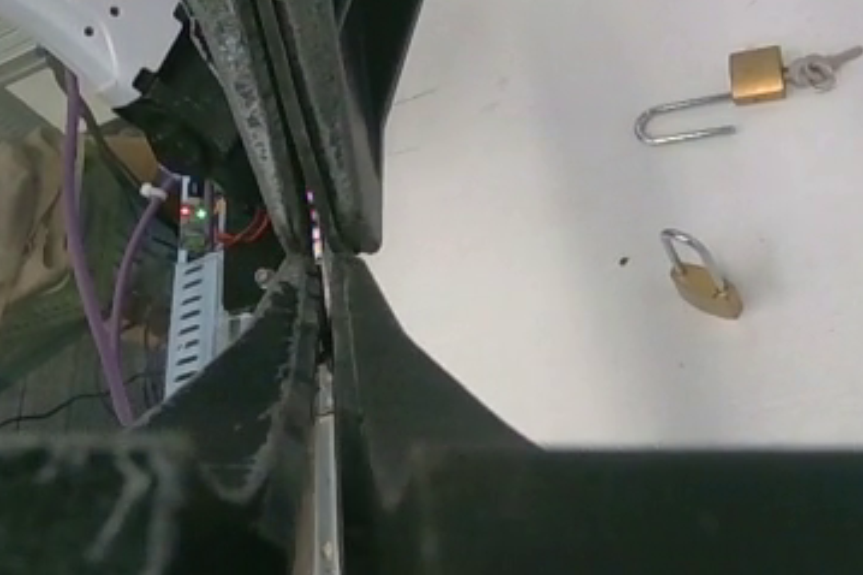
Are your fingers closer to the small brass padlock at <700, 282> or the hook at <722, 97>?
Answer:
small brass padlock
